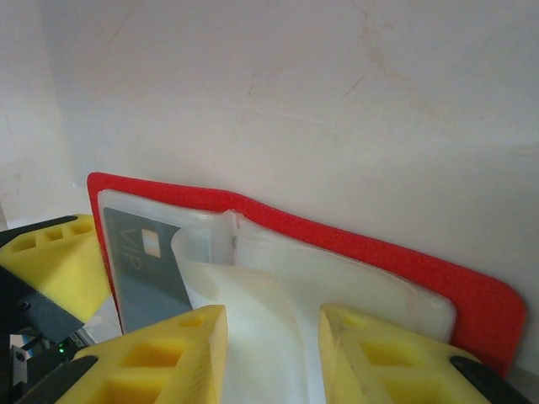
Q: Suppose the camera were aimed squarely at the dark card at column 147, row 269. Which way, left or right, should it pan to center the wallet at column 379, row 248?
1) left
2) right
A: 2
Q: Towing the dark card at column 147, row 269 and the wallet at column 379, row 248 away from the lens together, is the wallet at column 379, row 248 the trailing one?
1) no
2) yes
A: 2
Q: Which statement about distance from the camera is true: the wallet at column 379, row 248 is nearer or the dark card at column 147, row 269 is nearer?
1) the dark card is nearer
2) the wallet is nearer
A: 2
